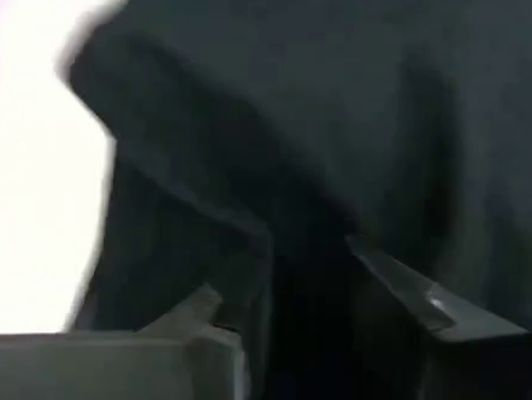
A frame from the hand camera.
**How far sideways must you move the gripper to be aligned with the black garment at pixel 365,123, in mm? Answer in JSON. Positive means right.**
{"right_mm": 20}

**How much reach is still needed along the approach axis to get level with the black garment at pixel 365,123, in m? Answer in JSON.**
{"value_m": 0.026}

